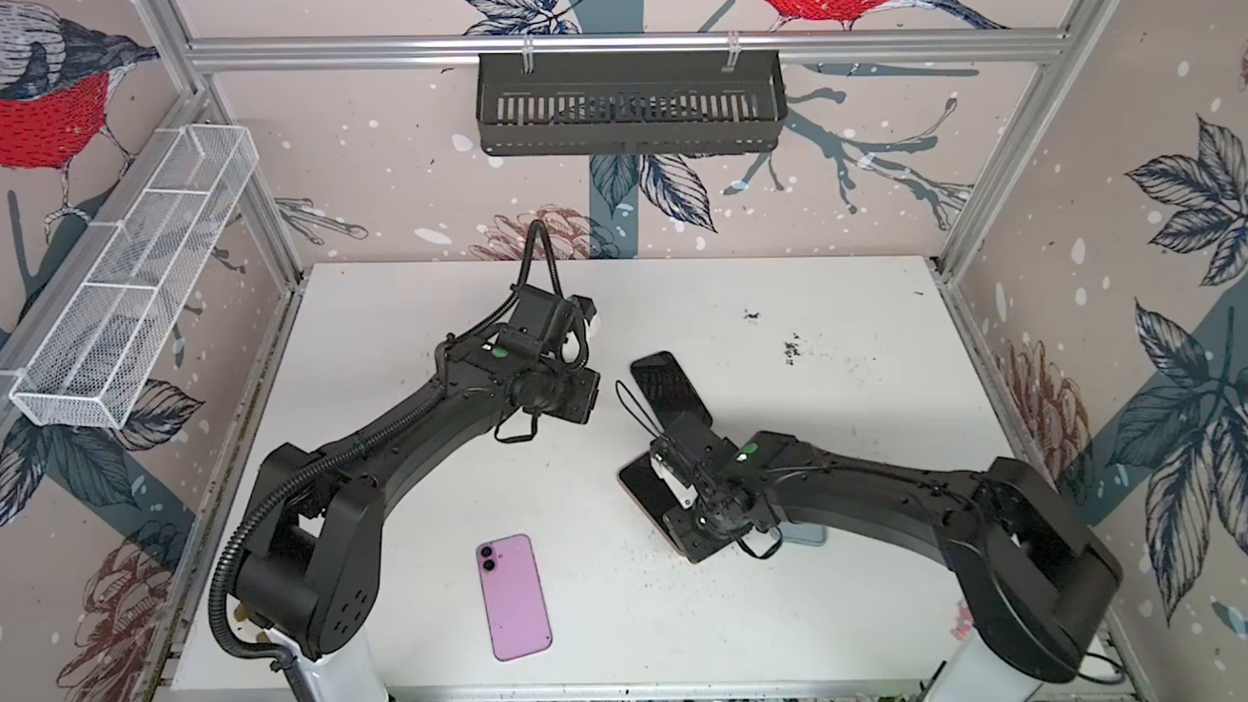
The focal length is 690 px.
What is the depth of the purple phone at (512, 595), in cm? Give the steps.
Endpoints: (500, 533), (525, 657)
Actual size ~ 15.2 cm
Size in pixels = sqrt((525 - 500)**2 + (657 - 533)**2) = 126 px
Distance = focal length * actual size / size in pixels = 690 * 15.2 / 126 = 83.2 cm
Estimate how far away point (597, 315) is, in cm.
85.7
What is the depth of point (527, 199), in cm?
117.6
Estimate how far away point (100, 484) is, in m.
0.810
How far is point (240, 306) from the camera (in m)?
1.135
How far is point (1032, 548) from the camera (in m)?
0.511
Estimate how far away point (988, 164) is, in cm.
110.7
